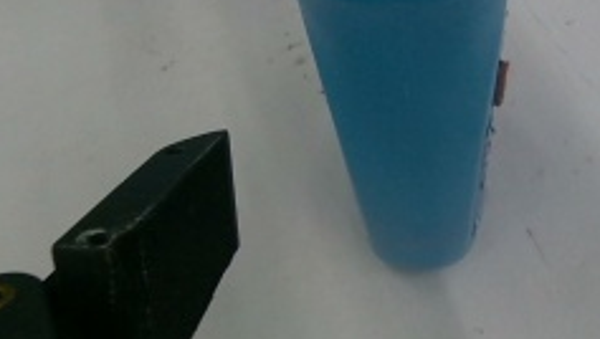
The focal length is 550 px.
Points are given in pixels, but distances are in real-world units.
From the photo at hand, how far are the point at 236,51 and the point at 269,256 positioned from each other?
0.110 meters

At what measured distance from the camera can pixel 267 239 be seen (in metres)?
0.233

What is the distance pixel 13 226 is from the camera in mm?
262

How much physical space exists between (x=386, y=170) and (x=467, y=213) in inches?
1.76

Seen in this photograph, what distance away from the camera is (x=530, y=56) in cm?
24.5

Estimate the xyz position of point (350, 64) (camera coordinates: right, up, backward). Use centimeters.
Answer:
(1.0, 2.0, -10.3)

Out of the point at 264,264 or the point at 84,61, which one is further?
the point at 84,61

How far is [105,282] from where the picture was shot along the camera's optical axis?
0.233 ft

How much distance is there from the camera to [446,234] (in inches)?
6.87

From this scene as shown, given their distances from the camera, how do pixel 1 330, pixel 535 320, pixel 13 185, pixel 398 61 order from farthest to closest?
pixel 13 185, pixel 535 320, pixel 398 61, pixel 1 330

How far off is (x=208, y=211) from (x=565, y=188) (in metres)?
0.172

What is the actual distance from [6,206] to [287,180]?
126mm

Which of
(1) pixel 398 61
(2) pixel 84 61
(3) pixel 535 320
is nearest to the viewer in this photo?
(1) pixel 398 61

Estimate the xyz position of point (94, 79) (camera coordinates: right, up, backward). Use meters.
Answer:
(-0.100, 0.046, -0.292)

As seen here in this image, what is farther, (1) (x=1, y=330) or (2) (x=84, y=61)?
(2) (x=84, y=61)

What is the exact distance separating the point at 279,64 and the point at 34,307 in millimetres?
216

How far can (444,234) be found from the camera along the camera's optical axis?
17.4 centimetres

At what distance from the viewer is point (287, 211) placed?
9.33 inches

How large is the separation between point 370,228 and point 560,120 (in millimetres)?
109

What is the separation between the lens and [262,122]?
26.0 cm

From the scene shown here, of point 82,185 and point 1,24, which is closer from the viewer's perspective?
point 82,185

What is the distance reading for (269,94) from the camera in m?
0.266

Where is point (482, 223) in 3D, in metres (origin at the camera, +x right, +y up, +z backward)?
(0.074, -0.022, -0.215)
